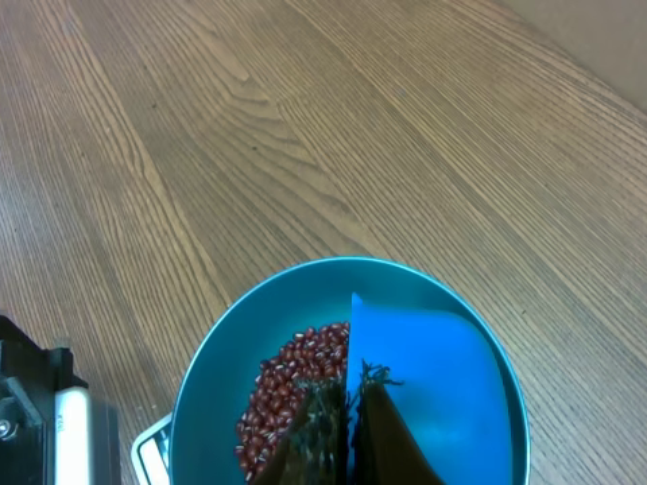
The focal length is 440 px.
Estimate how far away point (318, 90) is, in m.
0.422
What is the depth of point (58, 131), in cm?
44.0
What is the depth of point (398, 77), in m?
0.419
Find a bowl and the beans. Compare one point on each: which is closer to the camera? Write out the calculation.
Bowl: at (208, 392), depth: about 23.1 cm
Beans: at (285, 392), depth: about 25.6 cm
Depths: 23.1 < 25.6
Closer to the camera: bowl
